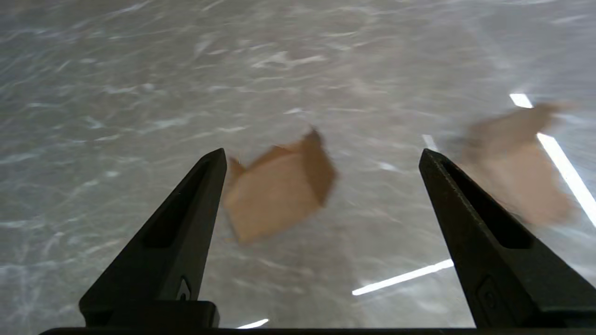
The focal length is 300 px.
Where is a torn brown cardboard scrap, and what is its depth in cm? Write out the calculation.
Position in the image: (278, 191)
Endpoints: (225, 206), (333, 167)
Size in the image = √((333 − 225)² + (206 − 167)²) = 115 px
True size ≈ 10.9 cm
Distance from the camera = focal length × true size ÷ size in the image = 300 × 10.9 ÷ 115 = 28.4 cm
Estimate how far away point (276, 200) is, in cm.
28.2
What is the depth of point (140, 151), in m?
0.302
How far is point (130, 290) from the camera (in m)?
0.065
